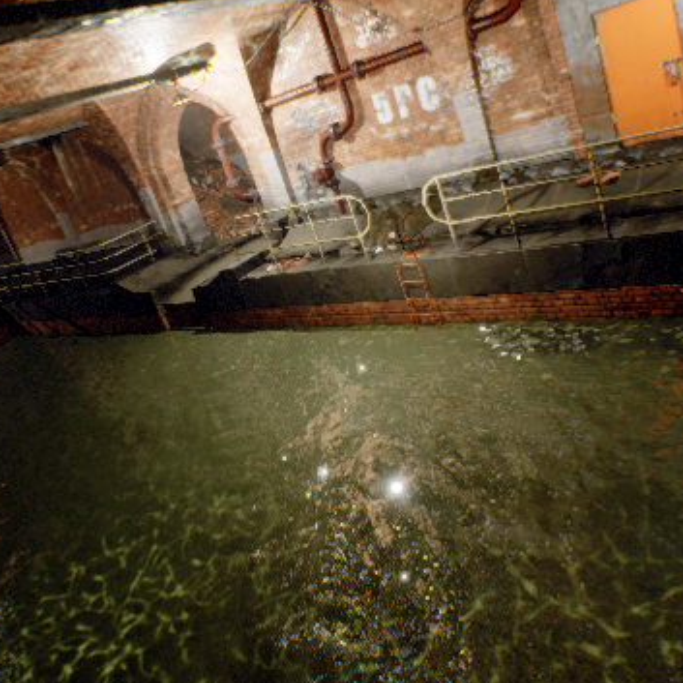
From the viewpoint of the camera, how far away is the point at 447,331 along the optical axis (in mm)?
10728

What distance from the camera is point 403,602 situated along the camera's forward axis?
11099 mm

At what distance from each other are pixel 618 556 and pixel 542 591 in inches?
49.0

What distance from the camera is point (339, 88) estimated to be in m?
11.8

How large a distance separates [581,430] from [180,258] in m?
11.4

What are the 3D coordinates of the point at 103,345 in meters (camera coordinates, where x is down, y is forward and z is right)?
(0.02, 18.06, -7.04)

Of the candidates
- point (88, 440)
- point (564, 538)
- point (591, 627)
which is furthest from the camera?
point (88, 440)

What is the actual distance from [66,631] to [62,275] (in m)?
11.8

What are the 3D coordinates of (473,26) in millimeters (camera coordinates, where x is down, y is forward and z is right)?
(-5282, 9824, 2183)

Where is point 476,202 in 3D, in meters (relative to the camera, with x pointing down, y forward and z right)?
(-2.60, 11.17, 2.45)

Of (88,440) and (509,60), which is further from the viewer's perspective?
(88,440)

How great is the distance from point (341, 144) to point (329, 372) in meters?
4.78

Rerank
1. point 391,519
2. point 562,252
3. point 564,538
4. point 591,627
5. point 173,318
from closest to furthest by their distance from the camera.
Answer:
point 562,252 → point 591,627 → point 564,538 → point 391,519 → point 173,318

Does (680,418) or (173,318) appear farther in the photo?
(173,318)

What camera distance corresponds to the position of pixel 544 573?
1039 centimetres

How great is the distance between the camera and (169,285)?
15.6m

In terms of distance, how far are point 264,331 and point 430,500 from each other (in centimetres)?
471

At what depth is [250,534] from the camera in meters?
13.8

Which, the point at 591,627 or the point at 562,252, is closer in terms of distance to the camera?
the point at 562,252

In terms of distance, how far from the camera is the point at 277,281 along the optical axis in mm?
12397

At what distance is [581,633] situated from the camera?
31.1 feet

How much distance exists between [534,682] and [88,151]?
16826 millimetres

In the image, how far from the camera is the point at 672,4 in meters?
8.38
